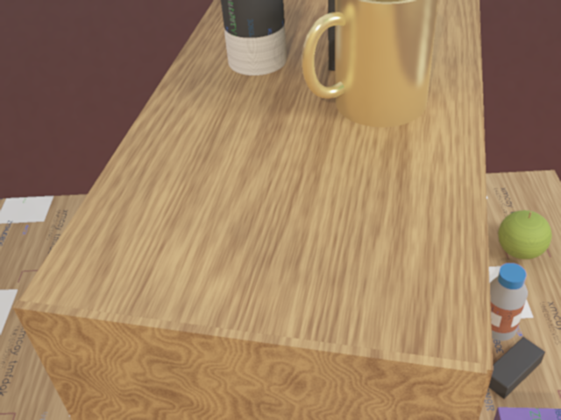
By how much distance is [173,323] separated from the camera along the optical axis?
412 millimetres

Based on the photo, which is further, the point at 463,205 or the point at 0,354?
the point at 0,354

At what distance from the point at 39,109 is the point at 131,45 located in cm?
58.2

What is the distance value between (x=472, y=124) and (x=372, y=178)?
11.4 cm

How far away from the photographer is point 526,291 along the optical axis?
0.76m

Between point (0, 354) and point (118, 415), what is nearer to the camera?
point (118, 415)

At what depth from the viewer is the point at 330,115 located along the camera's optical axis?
57.8 centimetres

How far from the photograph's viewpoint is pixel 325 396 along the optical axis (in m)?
0.42

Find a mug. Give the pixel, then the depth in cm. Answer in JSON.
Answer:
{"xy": [377, 59], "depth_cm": 51.6}

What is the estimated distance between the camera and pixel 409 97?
0.54 m

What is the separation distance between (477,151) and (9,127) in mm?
2347

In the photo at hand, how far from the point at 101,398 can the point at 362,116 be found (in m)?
0.31

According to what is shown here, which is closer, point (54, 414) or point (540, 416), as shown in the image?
point (540, 416)

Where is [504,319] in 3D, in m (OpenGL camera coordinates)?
(0.268, -0.132, -0.770)

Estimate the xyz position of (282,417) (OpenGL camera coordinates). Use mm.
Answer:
(2, -147, -454)

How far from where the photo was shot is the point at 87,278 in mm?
446

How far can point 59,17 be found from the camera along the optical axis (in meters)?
3.23

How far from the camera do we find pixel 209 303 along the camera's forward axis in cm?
42.4
